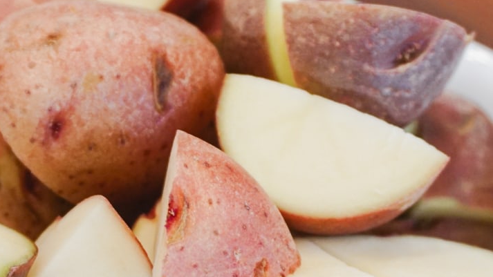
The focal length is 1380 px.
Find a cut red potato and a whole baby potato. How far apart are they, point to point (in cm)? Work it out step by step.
Cut red potato: pixel (343, 51), depth ≈ 30.1 cm
Whole baby potato: pixel (100, 94), depth ≈ 29.3 cm
Gap across the image ≈ 5.3 cm
Depth gap = 30.1 − 29.3 = 0.8 cm
Distance = √(gap across the image² + depth gap²) = √(5.3² + 0.8²) = 5.4 cm
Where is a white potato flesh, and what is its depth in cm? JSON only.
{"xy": [319, 150], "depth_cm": 29.3}
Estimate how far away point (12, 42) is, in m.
0.296
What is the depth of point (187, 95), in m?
0.302
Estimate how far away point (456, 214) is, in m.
0.319
